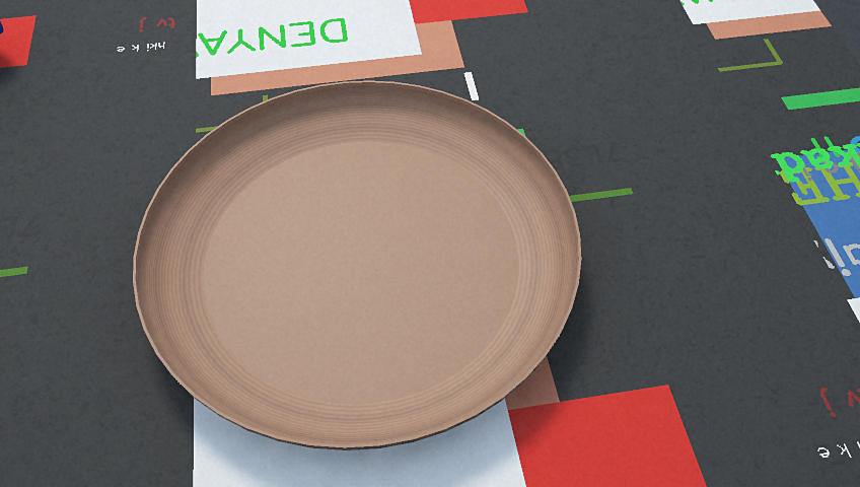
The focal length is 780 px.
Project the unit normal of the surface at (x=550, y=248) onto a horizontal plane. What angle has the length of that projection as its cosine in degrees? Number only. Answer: 64
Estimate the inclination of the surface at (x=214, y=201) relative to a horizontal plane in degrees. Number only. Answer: 18
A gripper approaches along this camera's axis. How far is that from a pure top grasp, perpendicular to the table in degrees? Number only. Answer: 35
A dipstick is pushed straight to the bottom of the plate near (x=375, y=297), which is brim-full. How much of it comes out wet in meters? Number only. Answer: 0.019
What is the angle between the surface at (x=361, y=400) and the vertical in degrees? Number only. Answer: 87
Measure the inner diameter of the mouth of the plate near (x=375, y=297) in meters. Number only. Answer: 0.204
